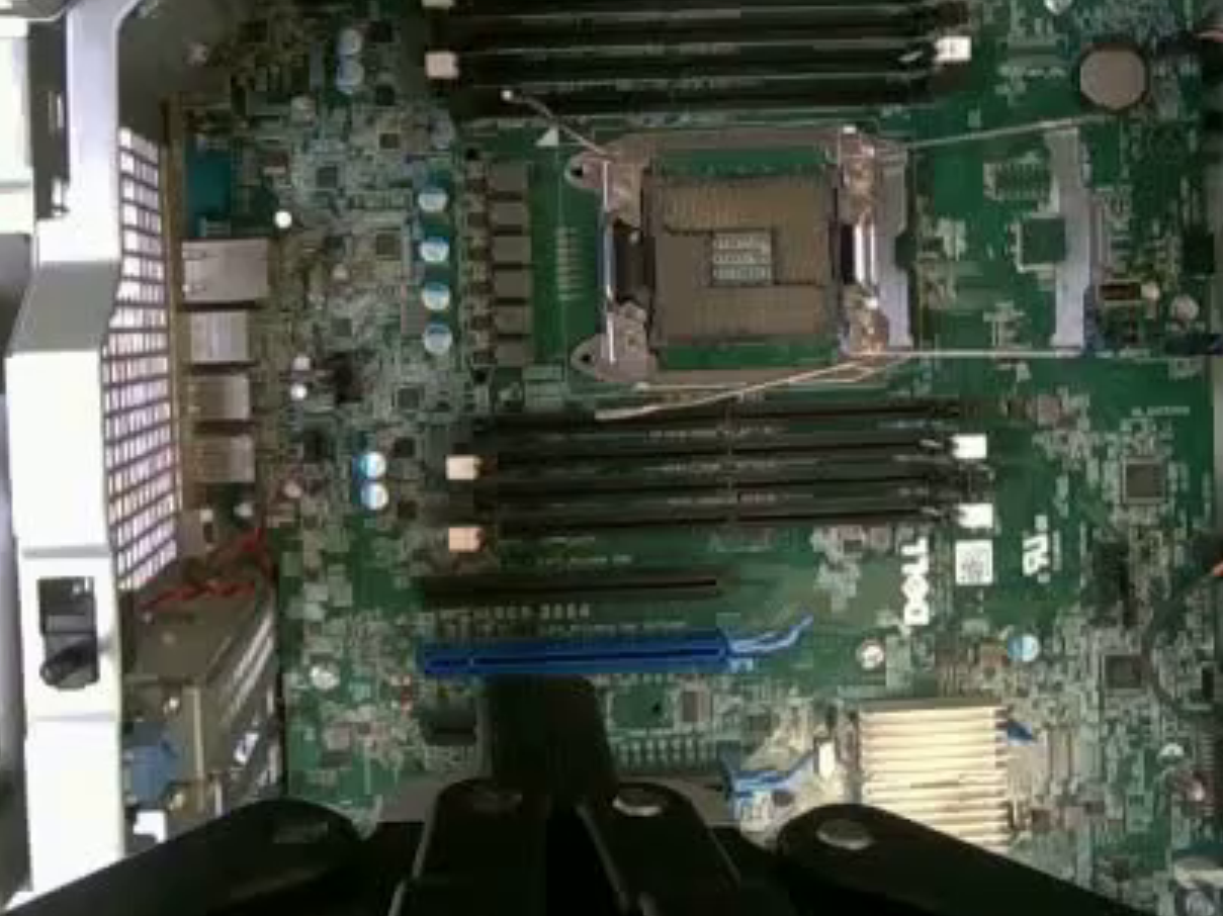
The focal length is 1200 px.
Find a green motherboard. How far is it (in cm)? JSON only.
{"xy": [924, 492], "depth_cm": 35.3}
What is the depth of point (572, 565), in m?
0.36
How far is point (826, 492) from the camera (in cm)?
35.6
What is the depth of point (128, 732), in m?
0.24
